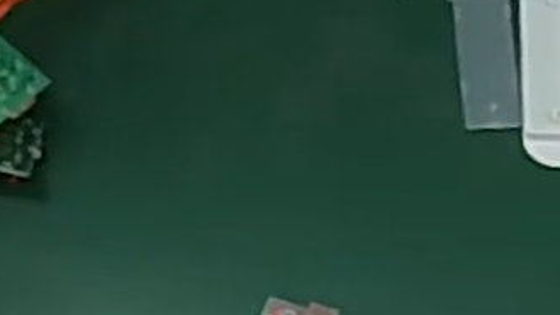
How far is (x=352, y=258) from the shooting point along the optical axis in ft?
1.079

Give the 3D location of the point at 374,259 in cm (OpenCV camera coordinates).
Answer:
(2.6, 2.8, 32.9)

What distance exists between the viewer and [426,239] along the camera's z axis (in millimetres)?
331

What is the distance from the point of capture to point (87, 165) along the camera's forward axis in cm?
33.9

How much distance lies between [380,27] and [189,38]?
0.181 feet

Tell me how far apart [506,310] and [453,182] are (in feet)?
0.126

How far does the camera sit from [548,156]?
33.4 centimetres

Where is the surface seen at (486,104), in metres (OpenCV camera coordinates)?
(0.058, -0.015, 0.340)

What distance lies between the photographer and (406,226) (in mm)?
332

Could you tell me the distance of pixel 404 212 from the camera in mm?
333

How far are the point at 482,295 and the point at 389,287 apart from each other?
0.026 metres

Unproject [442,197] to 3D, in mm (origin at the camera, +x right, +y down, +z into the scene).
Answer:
(45, 11, 334)

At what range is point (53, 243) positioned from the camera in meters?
0.333

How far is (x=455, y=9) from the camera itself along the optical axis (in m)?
0.352

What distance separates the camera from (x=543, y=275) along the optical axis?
328mm
